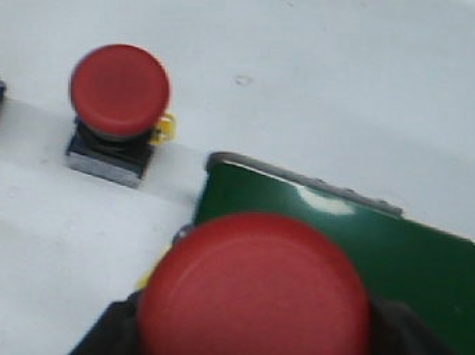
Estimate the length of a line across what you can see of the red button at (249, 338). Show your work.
True span ≈ 3.8 cm
Edge pixels: (140, 338), (367, 338)
Apparent span = 367 − 140 = 227 px
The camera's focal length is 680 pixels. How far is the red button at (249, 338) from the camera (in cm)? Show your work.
Distance = focal length × true span ÷ apparent span = 680 × 3.8 ÷ 227 = 11.4 cm
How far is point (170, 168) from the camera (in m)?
0.333
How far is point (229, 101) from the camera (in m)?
0.351
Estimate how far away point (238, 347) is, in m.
0.110
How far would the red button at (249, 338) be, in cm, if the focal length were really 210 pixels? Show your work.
Distance = focal length × true span ÷ apparent span = 210 × 3.8 ÷ 227 = 3.5 cm
